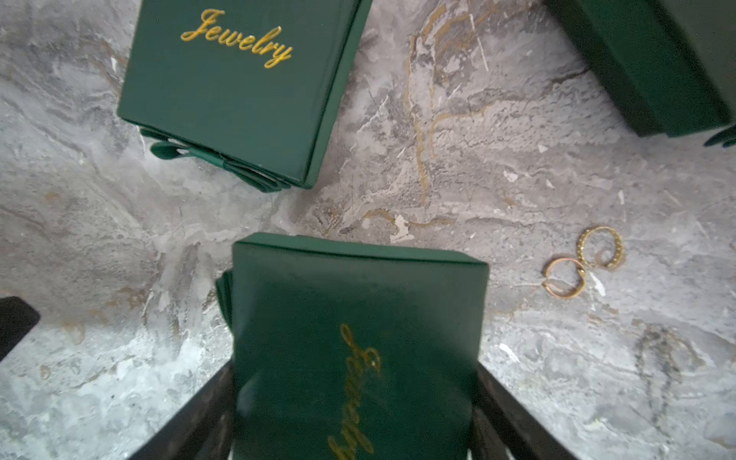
1. How far does the flat box seen at (240, 91) lie from the point of view of this shot?
0.104 m
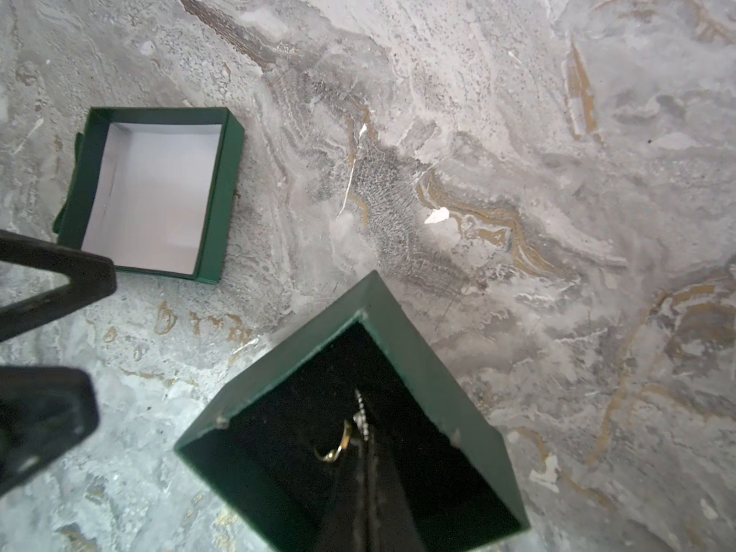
2. How far does the spot at (463, 230) lie from the point of view of this shot?
0.156 m
